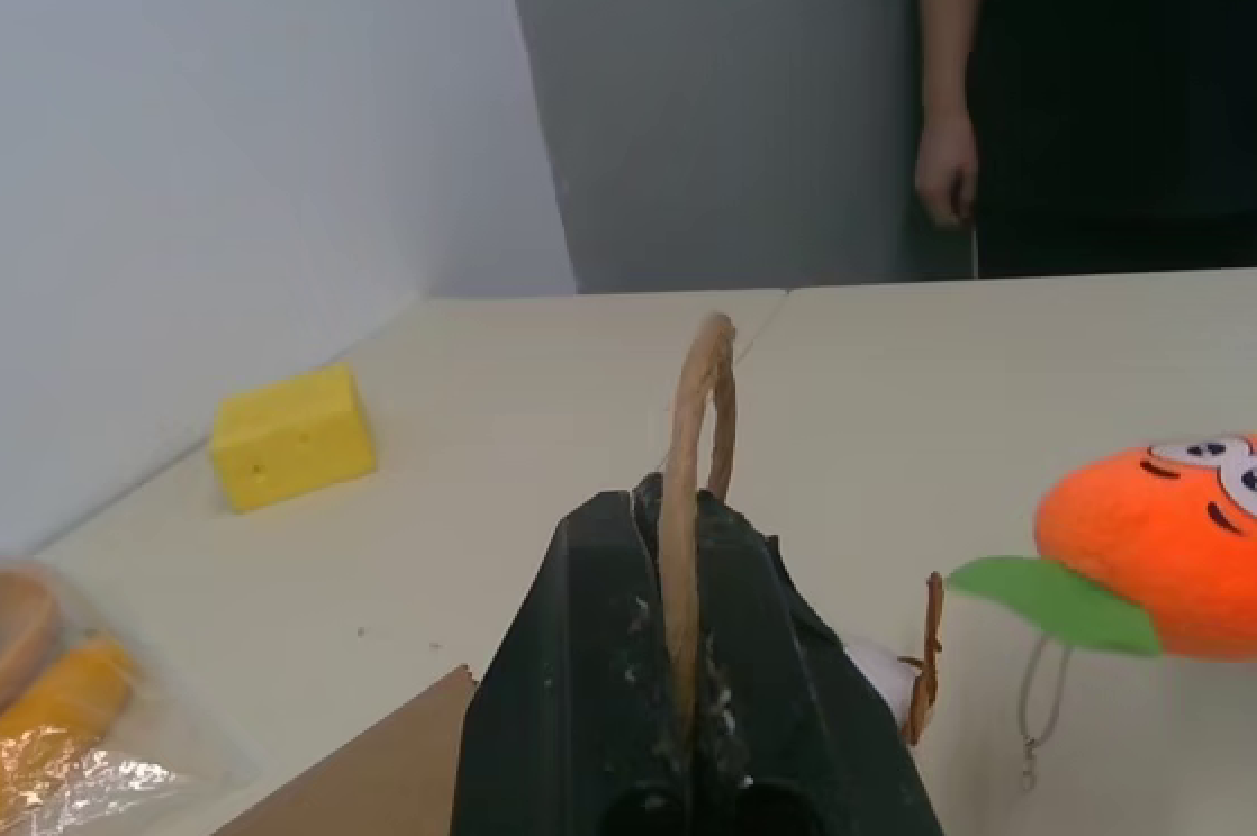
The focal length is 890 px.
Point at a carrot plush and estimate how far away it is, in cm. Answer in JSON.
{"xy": [1165, 542], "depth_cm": 19.9}
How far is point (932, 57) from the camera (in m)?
0.918
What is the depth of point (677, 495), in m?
0.080
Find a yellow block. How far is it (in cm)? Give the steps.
Location: (291, 437)
Edge pixels: (212, 462), (362, 415)
Size in the image = sqrt((362 - 212)^2 + (462 - 415)^2) = 157 px
True size: about 10.1 cm
Distance = focal length * true size / size in the image = 890 * 10.1 / 157 = 57.3 cm
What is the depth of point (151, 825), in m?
0.351
